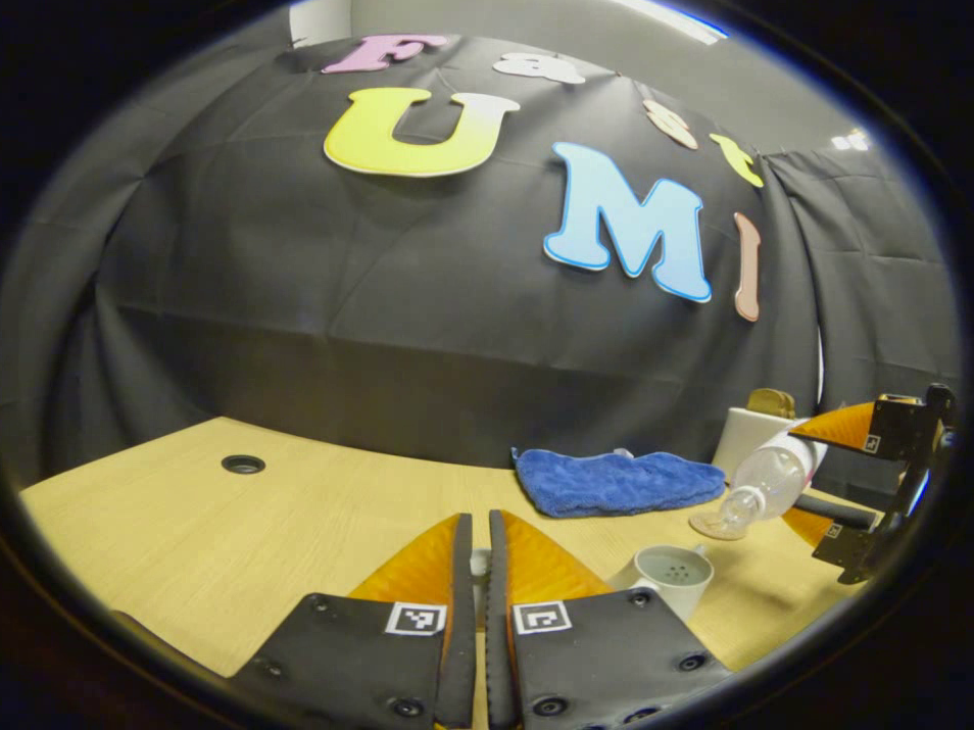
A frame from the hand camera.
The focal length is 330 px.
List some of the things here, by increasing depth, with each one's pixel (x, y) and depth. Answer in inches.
1. blue towel: [619, 482]; 16.2 in
2. blue letter M: [595, 186]; 19.2 in

